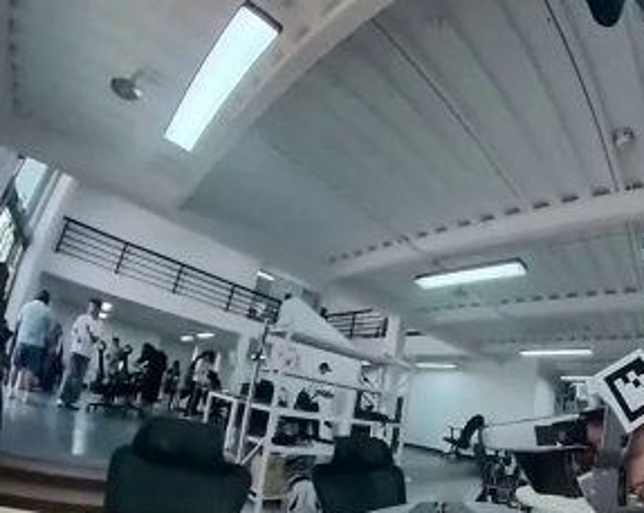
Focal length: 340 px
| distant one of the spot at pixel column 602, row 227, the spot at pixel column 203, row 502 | The spot at pixel column 602, row 227 |
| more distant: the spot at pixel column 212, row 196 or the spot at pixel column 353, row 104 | The spot at pixel column 212, row 196 |
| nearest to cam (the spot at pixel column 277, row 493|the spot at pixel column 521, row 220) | The spot at pixel column 521, row 220 |
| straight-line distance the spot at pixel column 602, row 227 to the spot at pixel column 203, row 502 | 3.21 m |
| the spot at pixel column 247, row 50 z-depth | 1.56 m |
